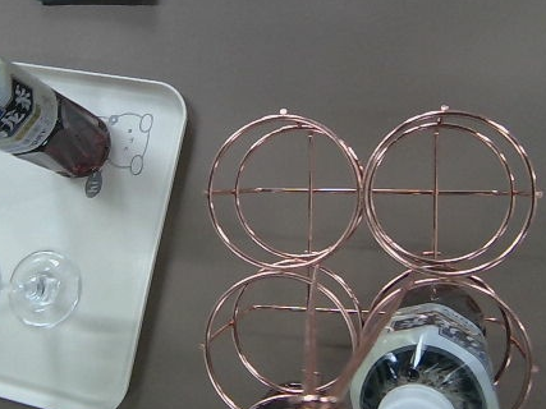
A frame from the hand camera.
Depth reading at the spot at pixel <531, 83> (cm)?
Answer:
50.3
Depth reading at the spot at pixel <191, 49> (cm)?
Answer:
55.7
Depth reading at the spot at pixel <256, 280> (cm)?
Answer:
51.1
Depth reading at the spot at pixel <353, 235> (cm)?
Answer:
50.5
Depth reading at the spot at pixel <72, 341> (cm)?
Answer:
52.7
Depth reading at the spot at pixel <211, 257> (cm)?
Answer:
52.2
